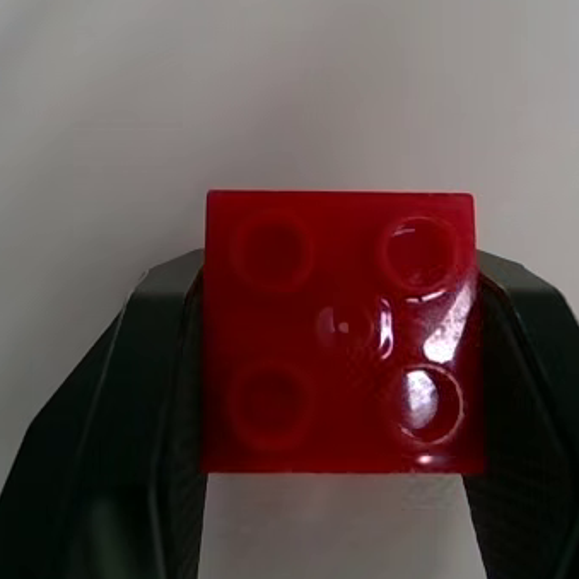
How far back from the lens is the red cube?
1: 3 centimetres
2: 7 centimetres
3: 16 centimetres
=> 2
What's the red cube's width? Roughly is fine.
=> 3 centimetres
